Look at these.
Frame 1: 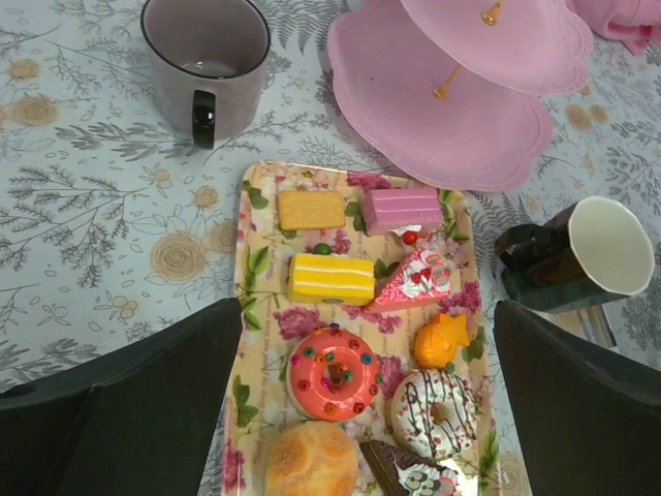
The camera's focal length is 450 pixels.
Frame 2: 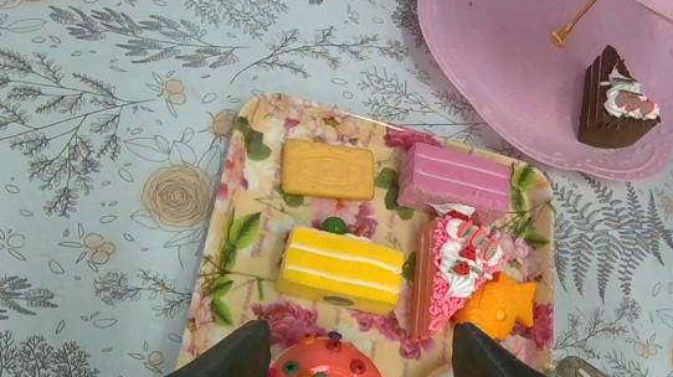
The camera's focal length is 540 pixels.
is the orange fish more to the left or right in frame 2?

Right.

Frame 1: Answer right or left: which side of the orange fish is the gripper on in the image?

Left.

